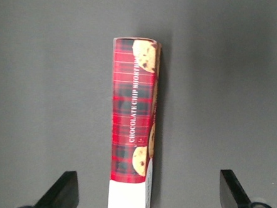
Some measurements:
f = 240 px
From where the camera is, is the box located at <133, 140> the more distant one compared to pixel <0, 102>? No
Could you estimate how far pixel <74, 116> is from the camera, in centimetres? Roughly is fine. 34
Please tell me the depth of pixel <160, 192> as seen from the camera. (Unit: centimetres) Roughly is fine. 35
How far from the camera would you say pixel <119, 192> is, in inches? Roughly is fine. 10
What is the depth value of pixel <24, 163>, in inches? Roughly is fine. 14
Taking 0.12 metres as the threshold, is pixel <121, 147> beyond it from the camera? Yes
